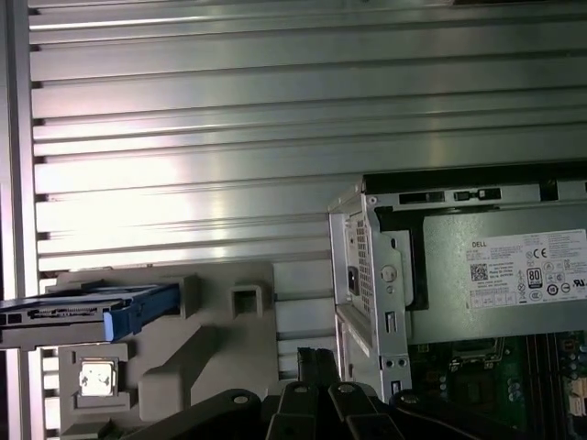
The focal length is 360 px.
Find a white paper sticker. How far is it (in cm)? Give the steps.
Position in the image: (530, 268)
Edges: (524, 235), (530, 303)
Apparent size = √((530 − 524)² + (303 − 235)²) = 68 px
True size ≈ 4.2 cm
Depth = focal length × true size ÷ apparent size = 360 × 4.2 ÷ 68 = 22.2 cm
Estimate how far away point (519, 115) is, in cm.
38.6
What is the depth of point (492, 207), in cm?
21.4
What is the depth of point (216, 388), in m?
0.36
